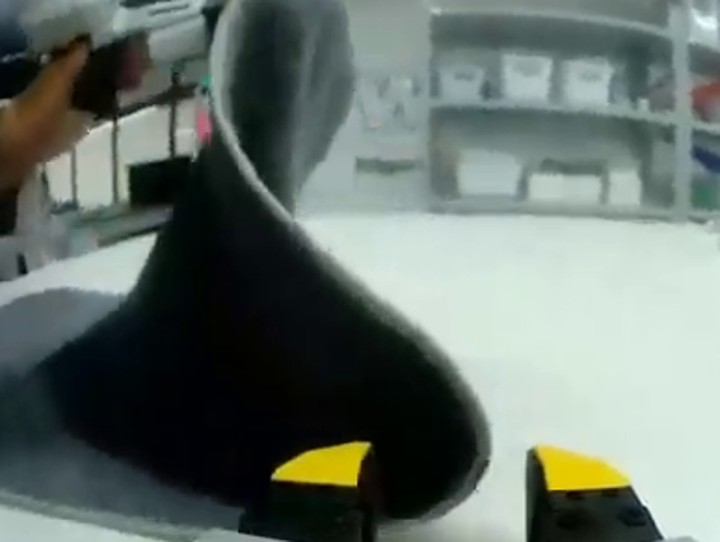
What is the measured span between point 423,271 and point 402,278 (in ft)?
0.143

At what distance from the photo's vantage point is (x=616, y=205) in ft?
6.760

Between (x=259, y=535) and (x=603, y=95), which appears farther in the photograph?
(x=603, y=95)

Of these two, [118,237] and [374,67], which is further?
[374,67]

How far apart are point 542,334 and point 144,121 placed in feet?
15.428

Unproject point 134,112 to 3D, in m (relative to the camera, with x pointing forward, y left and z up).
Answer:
(3.773, 2.708, 1.758)

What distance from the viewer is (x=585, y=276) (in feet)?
1.348

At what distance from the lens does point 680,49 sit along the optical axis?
4.690ft

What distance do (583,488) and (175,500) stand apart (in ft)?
0.503

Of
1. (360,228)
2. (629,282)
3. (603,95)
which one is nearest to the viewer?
(629,282)

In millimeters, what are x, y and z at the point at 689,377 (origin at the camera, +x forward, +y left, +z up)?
(178, -203, -70)

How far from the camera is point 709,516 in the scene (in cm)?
8.3

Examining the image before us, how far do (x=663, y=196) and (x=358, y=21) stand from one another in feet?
8.268

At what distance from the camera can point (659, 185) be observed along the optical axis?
1.967 meters

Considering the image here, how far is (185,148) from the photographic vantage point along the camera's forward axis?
12.142ft

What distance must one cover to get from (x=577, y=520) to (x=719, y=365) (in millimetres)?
230

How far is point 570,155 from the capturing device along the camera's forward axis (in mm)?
2091

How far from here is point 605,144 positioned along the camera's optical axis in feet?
6.634

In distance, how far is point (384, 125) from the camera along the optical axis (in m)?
2.324

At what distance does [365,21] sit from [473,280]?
9.266 ft

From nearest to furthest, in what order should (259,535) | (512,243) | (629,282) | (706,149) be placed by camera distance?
(259,535) → (629,282) → (512,243) → (706,149)

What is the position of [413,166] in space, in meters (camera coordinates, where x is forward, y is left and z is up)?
(2.272, -0.308, 0.619)

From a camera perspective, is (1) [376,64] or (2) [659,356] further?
(1) [376,64]
